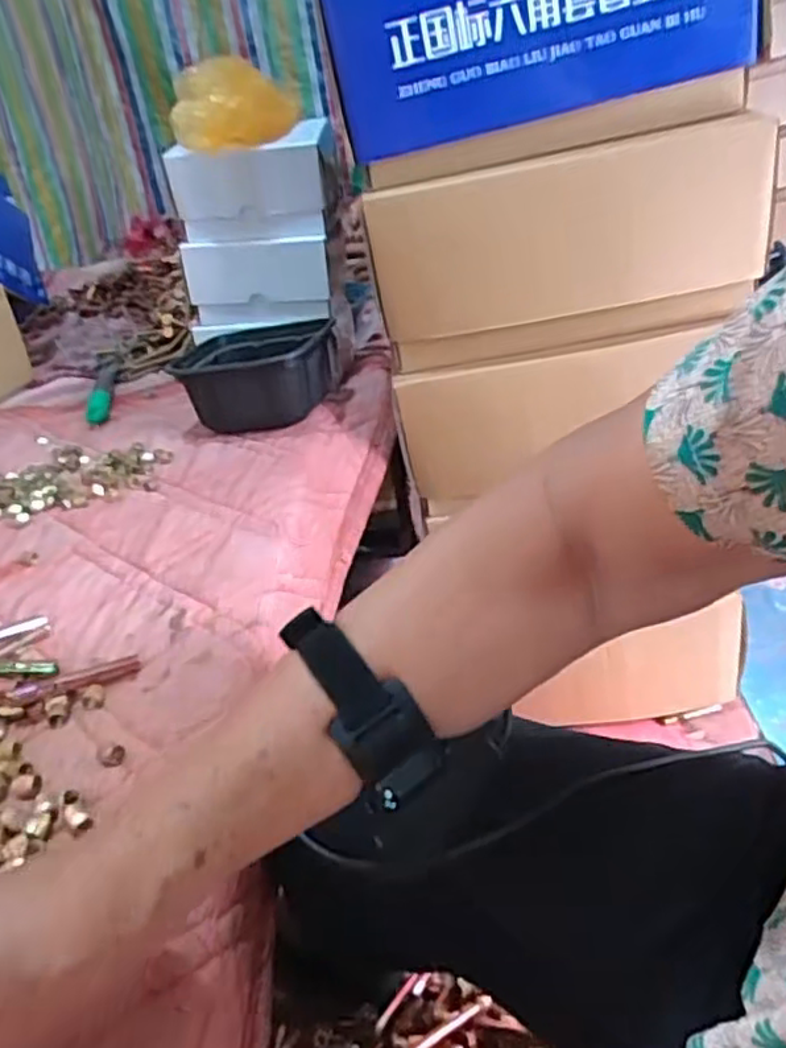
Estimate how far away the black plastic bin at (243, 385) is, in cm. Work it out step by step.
Edge pixels: (171, 372), (336, 345)
Real size: about 19.3 cm
Size in the image = sqrt((336 - 171)^2 + (372 - 345)^2) = 167 px
Focal length: about 780 px
Distance from the camera = focal length * real size / size in the image = 780 * 19.3 / 167 = 90.1 cm
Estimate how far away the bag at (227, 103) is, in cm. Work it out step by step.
Edge pixels: (170, 112), (301, 112)
Real size: about 15.0 cm
Size in the image = 301 - 170 = 131 px
Distance from the camera = focal length * real size / size in the image = 780 * 15.0 / 131 = 89.3 cm
